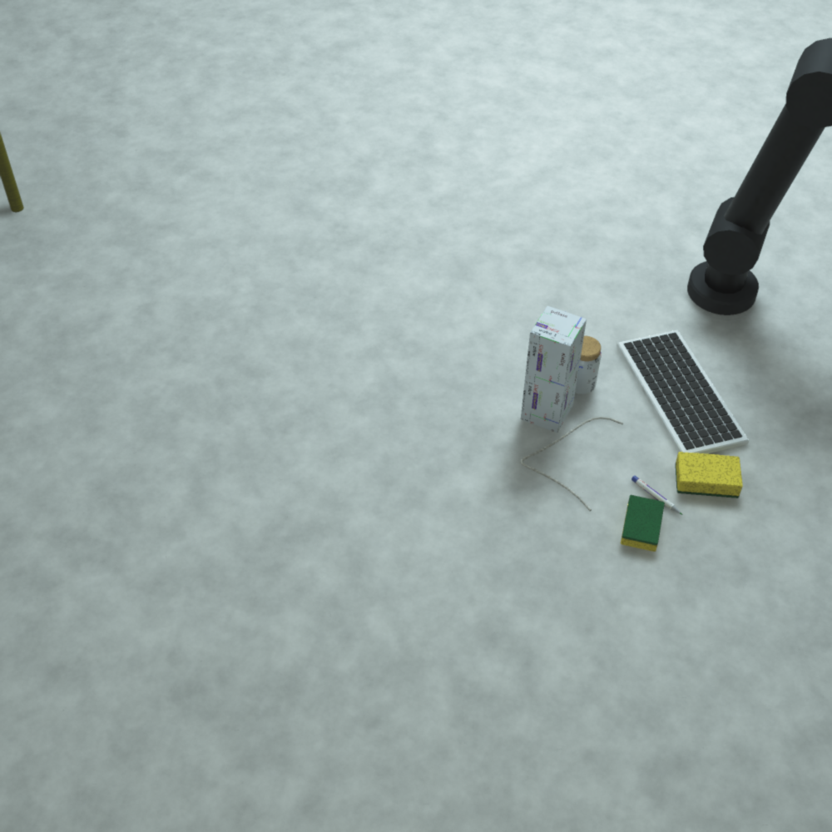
What's the distance from my viewpoint to the surface at (x=537, y=324)? No need to be exact.
=> Roughly 196 centimetres.
Compute the depth of the pen at (x=655, y=493) in camera coordinates. No need to be exact.
=> 199 centimetres, roughly.
Distance between the surface at (x=537, y=324) and the pen at (x=655, y=493) please
No need to be exact.
=> I get 36 centimetres.
